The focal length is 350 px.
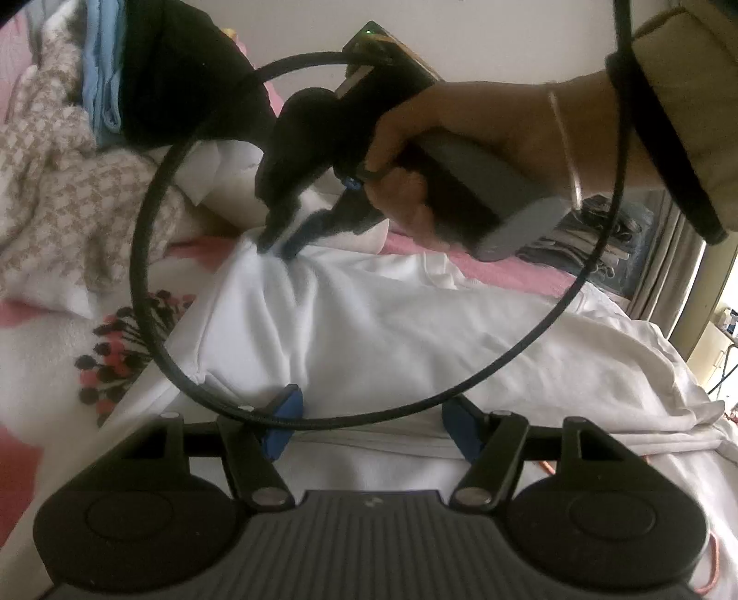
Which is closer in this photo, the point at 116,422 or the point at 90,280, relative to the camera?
the point at 116,422

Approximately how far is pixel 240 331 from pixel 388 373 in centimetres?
7.7

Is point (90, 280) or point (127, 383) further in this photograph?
point (90, 280)

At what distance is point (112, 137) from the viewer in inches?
6.17

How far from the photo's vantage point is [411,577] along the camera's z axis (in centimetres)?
4.1

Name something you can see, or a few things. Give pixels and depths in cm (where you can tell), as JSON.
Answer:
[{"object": "black cable", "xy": [140, 238]}, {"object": "white garment", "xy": [415, 333], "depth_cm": 20.3}, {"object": "blue cloth", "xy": [102, 69]}, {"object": "pink floral sheet", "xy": [106, 365], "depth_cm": 13.4}, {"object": "black garment", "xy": [185, 79], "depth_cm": 18.8}]

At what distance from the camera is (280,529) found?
51 millimetres

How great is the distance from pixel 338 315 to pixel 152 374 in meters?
0.114

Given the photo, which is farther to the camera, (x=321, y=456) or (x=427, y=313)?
(x=427, y=313)

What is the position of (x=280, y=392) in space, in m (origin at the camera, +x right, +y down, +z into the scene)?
(-0.039, 0.035, 0.147)

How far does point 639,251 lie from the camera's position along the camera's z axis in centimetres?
110.6

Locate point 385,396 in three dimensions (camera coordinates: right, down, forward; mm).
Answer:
(7, 39, 159)

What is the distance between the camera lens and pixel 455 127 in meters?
0.125

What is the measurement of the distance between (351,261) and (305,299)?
0.345 ft

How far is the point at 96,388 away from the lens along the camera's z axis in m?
0.121

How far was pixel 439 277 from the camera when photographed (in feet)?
1.051

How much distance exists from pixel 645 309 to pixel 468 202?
150.2cm

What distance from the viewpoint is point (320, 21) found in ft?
3.548
